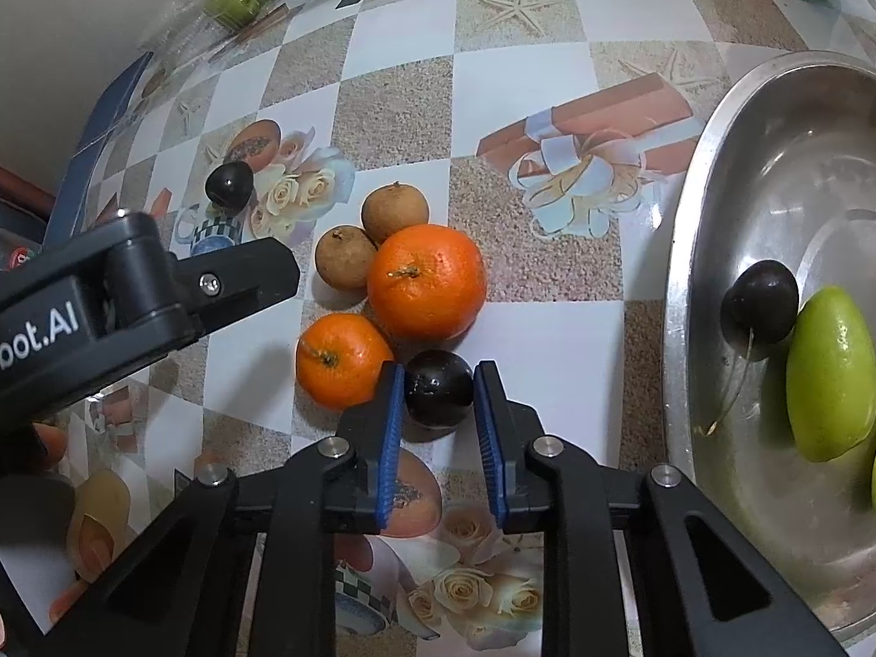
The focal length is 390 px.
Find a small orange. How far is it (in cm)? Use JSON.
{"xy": [427, 275], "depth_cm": 11.8}
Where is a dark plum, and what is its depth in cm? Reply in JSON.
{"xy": [437, 385], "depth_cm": 11.9}
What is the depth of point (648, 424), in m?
0.11
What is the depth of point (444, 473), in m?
0.13
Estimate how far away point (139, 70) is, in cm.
39.9
